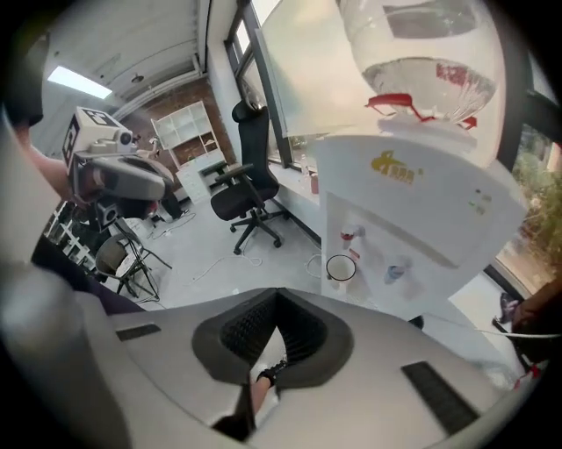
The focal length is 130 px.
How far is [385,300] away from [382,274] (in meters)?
0.08

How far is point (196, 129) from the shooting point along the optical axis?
2277mm

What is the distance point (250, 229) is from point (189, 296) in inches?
34.23

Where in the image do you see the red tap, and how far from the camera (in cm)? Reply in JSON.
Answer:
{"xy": [349, 235], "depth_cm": 24.0}

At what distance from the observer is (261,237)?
1337 millimetres

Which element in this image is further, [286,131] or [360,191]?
[286,131]

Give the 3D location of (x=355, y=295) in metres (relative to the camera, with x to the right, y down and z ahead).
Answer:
(0.232, 0.226, 0.352)

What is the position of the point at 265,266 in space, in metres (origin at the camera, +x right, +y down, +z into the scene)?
(-0.126, 0.353, 1.066)

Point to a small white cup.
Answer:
[340, 268]

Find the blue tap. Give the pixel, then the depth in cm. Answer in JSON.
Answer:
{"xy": [395, 272], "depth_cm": 16.3}

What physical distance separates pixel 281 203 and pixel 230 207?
0.71m

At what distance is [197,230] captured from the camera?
1.78 m

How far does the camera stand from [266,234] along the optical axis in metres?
1.35

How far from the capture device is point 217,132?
259.3 centimetres

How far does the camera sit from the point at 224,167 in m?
1.20

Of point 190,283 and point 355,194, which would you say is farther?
point 190,283

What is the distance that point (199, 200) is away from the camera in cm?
282.6

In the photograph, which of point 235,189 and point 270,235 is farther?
point 270,235

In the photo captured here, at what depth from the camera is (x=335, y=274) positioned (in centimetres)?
34.1

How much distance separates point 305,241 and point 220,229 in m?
1.10
